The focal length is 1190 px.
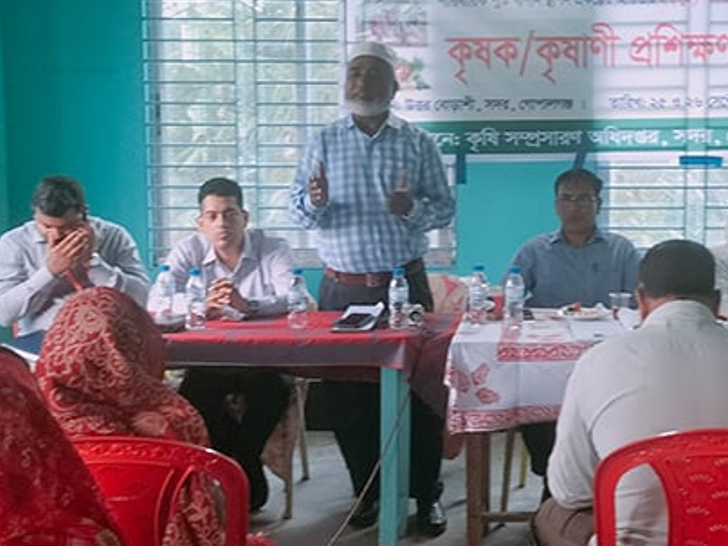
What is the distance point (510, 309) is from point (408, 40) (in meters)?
1.76

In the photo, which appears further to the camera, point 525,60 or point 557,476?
point 525,60

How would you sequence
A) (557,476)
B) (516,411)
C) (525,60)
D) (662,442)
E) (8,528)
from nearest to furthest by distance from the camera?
(8,528)
(662,442)
(557,476)
(516,411)
(525,60)

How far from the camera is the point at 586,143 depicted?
213 inches

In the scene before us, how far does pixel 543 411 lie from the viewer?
3574mm

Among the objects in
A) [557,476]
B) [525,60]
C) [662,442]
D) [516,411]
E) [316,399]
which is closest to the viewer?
[662,442]

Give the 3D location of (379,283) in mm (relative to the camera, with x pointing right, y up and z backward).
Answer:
(64, -41, -4636)

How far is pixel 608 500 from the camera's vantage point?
223 centimetres

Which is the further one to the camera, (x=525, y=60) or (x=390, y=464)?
(x=525, y=60)

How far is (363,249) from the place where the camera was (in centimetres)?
465

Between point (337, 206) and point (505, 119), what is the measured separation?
3.75 ft

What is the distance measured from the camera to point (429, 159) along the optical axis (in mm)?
4710

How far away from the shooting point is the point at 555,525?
261cm

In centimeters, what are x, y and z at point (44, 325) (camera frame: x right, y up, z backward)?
(-113, -18, -438)

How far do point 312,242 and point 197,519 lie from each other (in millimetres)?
3352

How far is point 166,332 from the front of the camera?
12.8ft

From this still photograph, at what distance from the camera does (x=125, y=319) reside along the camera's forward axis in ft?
8.27

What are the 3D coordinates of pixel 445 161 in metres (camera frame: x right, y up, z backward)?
(0.38, 0.52, -5.49)

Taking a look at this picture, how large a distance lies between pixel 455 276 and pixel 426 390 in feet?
5.29

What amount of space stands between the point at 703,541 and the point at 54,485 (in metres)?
1.25

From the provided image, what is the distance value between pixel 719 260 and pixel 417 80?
1669 millimetres

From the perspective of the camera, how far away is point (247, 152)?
18.4 ft

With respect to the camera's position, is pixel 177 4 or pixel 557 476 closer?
pixel 557 476
